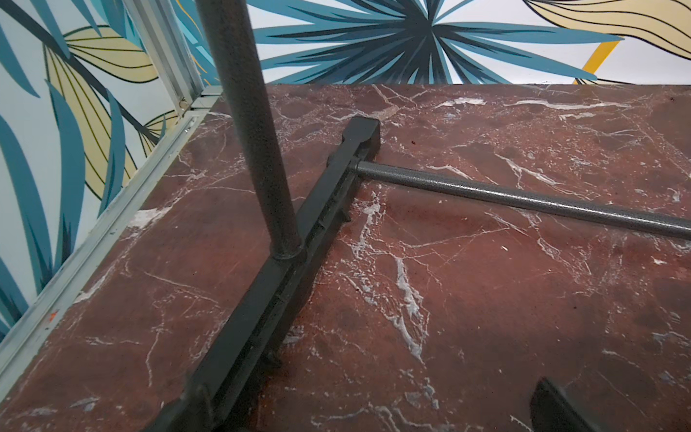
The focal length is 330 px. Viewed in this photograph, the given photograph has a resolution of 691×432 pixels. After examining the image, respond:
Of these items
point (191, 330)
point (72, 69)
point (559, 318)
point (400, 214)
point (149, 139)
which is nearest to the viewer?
point (559, 318)

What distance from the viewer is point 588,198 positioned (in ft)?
0.800

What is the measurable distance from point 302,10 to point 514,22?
0.242 m

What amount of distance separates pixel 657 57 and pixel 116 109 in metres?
0.618

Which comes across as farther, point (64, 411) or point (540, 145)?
point (540, 145)

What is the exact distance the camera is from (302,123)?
34.6cm

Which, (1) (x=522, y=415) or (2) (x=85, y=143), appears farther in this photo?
(2) (x=85, y=143)

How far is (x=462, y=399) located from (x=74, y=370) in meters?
0.218

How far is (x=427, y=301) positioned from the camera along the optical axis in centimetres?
20.4

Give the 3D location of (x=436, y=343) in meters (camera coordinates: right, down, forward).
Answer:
(0.054, 0.069, 0.187)

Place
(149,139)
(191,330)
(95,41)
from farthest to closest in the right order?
(149,139) > (95,41) > (191,330)

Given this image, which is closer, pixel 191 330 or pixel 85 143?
pixel 191 330

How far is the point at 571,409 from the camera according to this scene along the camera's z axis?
75mm

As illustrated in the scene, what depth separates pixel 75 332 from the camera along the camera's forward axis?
0.714ft

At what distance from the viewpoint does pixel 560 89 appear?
34.8cm

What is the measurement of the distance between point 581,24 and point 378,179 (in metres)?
0.309

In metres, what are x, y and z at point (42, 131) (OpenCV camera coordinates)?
(-0.253, -0.068, 0.297)

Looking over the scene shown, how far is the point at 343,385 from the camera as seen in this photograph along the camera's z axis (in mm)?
179

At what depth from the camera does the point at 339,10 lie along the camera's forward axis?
1.208ft

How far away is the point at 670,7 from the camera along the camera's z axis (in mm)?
318

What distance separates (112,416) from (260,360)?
86mm

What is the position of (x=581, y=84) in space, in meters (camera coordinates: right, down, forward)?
(0.273, -0.142, 0.349)

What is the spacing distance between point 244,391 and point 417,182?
6.92 inches
